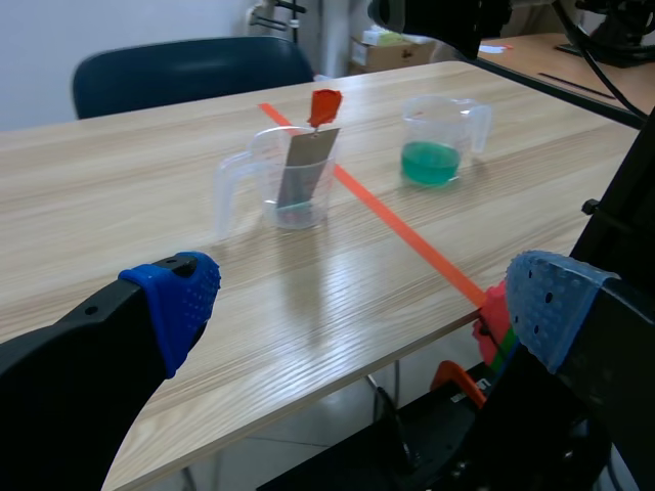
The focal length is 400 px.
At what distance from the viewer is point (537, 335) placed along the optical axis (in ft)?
0.327

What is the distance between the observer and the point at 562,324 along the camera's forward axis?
9.1 cm

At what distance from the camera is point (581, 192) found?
0.526 meters

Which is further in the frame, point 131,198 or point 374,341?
point 131,198

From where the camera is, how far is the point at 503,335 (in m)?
0.343

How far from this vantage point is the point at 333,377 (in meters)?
0.309

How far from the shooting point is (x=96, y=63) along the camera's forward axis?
0.657 m

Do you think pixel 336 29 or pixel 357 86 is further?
pixel 336 29

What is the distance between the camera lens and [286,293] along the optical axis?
373mm

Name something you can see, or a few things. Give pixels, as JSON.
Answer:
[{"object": "clear beaker", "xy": [263, 173]}]

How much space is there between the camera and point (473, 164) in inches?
22.48

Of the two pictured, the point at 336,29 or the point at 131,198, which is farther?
the point at 336,29

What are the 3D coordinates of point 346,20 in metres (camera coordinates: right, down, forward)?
(0.098, -1.440, 2.469)

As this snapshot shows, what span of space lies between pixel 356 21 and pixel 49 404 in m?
2.849

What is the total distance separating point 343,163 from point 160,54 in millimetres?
425

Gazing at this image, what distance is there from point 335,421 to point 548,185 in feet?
2.548

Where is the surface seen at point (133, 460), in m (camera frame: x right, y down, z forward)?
(-0.128, 0.134, 0.258)

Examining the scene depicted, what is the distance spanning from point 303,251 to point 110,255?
195 mm
